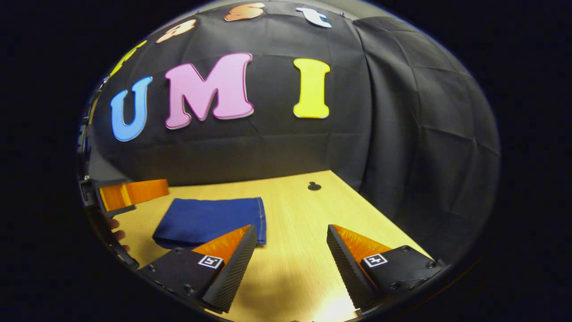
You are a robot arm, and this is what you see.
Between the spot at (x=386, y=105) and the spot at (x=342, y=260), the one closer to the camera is the spot at (x=342, y=260).
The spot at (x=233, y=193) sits 58 cm from the camera.
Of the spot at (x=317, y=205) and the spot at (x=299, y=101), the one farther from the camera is the spot at (x=299, y=101).
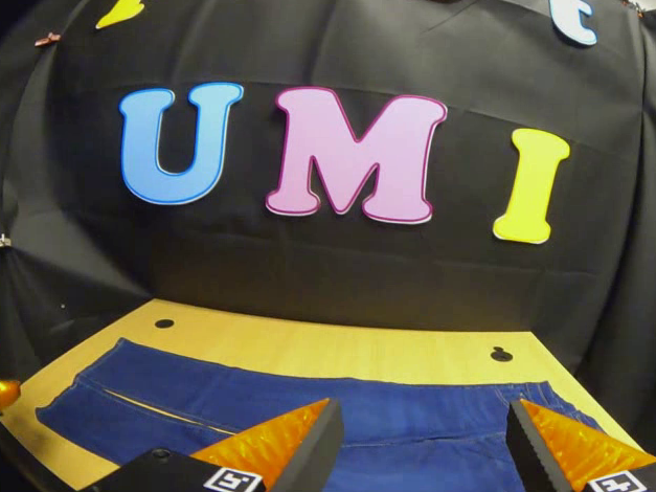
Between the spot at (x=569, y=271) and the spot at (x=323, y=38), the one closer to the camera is the spot at (x=323, y=38).
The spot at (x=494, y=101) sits 63 cm from the camera.
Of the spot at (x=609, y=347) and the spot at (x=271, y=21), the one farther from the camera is the spot at (x=609, y=347).
